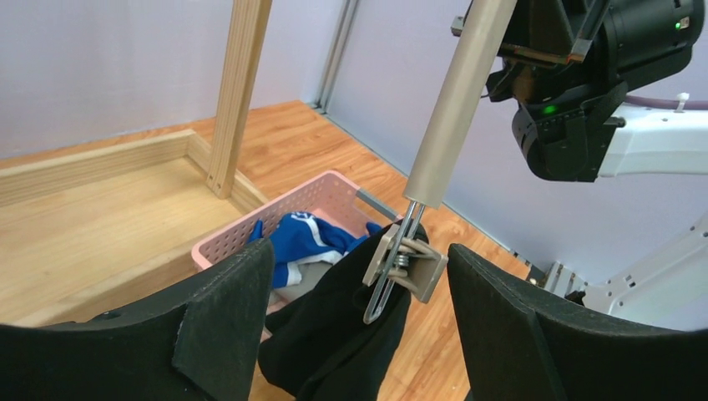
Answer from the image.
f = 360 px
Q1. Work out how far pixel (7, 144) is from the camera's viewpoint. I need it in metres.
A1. About 0.519 metres.

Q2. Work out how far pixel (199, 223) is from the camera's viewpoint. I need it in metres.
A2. About 0.551 metres.

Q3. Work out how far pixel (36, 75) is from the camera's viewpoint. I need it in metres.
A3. About 0.494 metres.

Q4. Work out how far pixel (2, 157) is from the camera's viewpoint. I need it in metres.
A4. About 0.524 metres.

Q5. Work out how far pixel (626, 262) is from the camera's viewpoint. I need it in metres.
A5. About 0.725 metres.

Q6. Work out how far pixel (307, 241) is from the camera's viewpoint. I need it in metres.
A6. About 0.473 metres.

